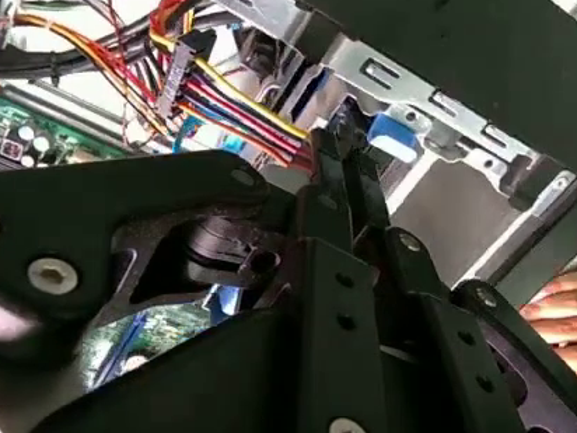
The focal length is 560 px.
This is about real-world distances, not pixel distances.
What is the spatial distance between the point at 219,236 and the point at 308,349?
0.041 m

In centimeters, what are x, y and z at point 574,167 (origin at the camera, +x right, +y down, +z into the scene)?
(9.5, -1.6, 18.0)

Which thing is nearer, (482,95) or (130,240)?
(130,240)

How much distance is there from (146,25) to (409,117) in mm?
137

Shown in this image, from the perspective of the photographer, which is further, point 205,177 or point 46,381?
point 205,177

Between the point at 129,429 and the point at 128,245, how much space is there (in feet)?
0.115

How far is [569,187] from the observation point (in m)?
0.190

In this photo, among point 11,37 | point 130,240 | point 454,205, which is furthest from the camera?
point 11,37

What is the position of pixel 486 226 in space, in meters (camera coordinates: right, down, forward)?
(0.081, 0.004, 0.225)

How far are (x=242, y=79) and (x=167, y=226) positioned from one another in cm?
23.6

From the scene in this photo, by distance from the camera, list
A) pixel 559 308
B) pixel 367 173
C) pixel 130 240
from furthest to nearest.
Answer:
pixel 559 308 > pixel 367 173 > pixel 130 240

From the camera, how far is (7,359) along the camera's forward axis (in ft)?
0.228

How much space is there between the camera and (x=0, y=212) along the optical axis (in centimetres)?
7.5

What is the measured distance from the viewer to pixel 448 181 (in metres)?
0.283

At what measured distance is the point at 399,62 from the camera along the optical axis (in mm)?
157

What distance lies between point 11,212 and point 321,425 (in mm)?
49

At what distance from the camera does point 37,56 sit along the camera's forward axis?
0.256 m

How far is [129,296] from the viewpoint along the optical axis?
97 millimetres

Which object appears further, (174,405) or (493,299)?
(493,299)

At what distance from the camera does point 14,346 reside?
0.068 metres

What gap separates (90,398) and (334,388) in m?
0.029

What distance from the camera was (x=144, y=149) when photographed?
0.343 meters

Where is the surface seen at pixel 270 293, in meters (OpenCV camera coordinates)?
(-0.003, 0.015, 0.108)
